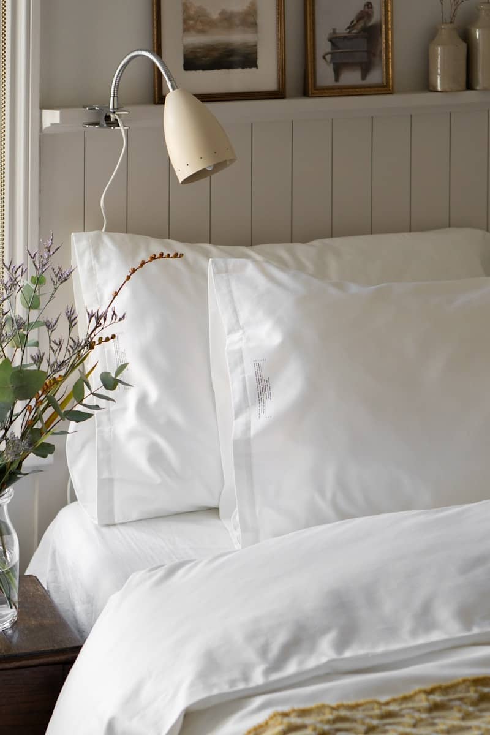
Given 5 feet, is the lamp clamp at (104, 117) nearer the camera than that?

no

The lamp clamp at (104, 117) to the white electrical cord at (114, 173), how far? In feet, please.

They're about 0.3 feet apart.

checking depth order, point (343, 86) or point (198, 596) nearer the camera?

Looks like point (198, 596).

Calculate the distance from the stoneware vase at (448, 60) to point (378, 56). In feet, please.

Around 0.5 feet.

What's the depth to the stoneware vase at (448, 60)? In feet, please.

The camera is 8.6 feet from the stoneware vase at (448, 60).

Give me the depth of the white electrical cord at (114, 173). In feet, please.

The depth is 8.1 feet.

